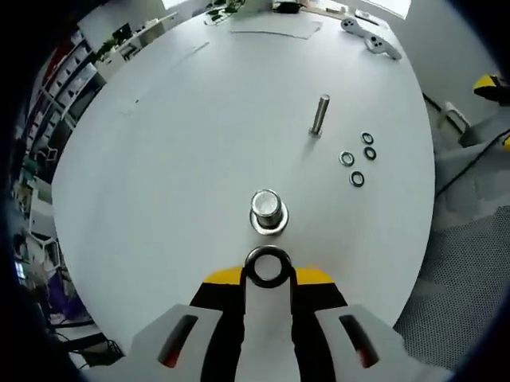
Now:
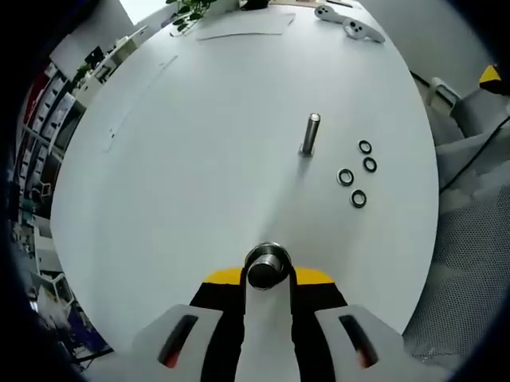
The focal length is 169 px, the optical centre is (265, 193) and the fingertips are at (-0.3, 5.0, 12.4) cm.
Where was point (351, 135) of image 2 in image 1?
[356, 127]
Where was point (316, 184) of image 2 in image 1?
[320, 161]
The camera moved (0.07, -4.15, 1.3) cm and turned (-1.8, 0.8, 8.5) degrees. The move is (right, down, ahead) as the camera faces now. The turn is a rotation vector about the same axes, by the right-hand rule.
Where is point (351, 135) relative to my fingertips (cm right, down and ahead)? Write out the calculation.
Match in image 1: (356, 127)
Lens distortion: too large to triangulate
Depth: about 17.7 cm
Right of the camera: about 10.4 cm
Down from the camera: about -7.1 cm
Offset = (right, down, depth) - fingertips = (10.4, -7.1, 17.7) - (-0.3, 5.0, 12.4) = (10.7, -12.1, 5.3) cm
If I closed now, would that point be between the fingertips? no
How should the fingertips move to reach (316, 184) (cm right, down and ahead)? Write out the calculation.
Match in image 1: (320, 161)
Lens distortion: small
Corrected for the turn = (320, 161) rotated by (1.8, -0.8, -8.5) degrees = (312, 148)
Shift in y = 148 - 184 = -36 px
Pixels from centre = 148 - 193 = -45 px
Depth = (focal length * move down - pixels from centre * move ahead) / shift = (169 * (-4.15) - (-45) * 1.3) / (-36) = (-701.35 - (-58.5)) / (-36) = -642.85 / (-36) = 17.9 cm
Right of the camera: about 5.6 cm
Down from the camera: about -1.1 cm
Offset = (right, down, depth) - fingertips = (5.6, -1.1, 17.9) - (-0.3, 5.0, 12.4) = (5.9, -6.1, 5.5) cm
If I closed now, would that point be between the fingertips? no
